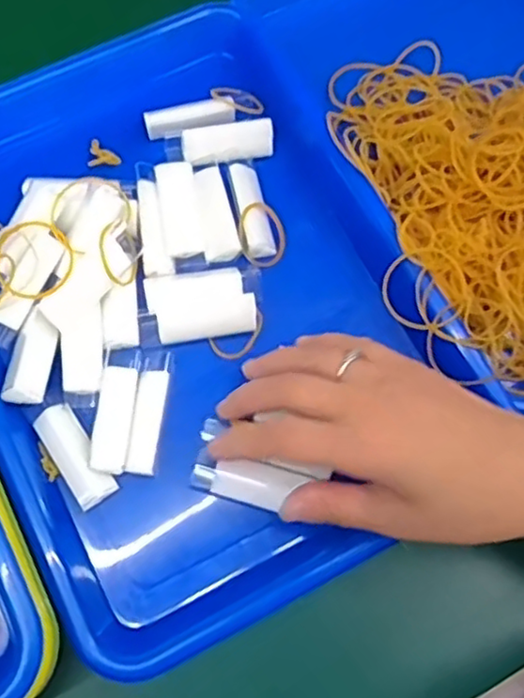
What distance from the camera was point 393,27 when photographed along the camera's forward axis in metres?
0.605

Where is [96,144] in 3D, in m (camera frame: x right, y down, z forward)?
(-0.103, -0.126, 0.398)

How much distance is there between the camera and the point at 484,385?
357 millimetres

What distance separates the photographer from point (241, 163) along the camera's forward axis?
15.77 inches

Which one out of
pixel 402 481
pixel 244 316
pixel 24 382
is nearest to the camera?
pixel 402 481

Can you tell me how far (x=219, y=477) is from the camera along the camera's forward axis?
0.341 metres

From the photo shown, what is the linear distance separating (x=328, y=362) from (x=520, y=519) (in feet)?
0.350

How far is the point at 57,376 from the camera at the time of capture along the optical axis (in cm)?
34.2

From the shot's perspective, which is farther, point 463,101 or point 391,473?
point 463,101

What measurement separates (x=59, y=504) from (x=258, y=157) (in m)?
0.237

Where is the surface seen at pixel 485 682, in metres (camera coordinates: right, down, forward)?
(0.122, 0.185, 0.374)

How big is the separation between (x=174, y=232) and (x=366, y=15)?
35.4cm

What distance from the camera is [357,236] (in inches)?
15.43

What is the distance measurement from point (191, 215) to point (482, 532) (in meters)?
0.226

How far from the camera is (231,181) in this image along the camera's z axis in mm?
389

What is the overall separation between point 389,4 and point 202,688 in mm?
565

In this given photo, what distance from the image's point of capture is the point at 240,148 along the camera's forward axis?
1.323 feet

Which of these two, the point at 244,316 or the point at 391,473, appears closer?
the point at 391,473

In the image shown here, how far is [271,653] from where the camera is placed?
402mm

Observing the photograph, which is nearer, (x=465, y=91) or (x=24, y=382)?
(x=24, y=382)

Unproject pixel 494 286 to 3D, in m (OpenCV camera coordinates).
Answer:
(0.127, -0.035, 0.377)

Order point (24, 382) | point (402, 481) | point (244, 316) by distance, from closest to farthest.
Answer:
point (402, 481), point (24, 382), point (244, 316)

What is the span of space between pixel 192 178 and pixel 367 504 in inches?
8.27
